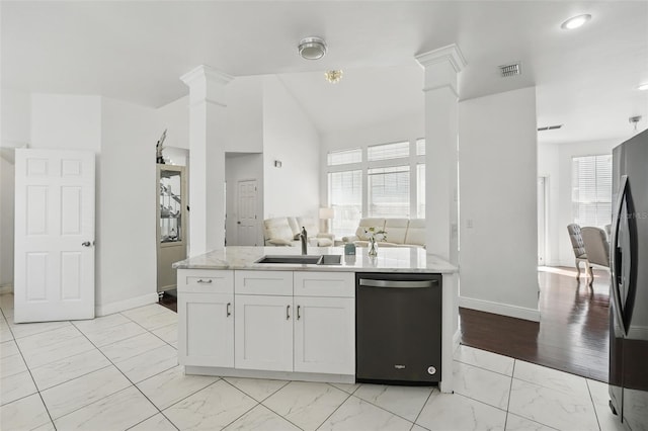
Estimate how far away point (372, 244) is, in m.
2.537
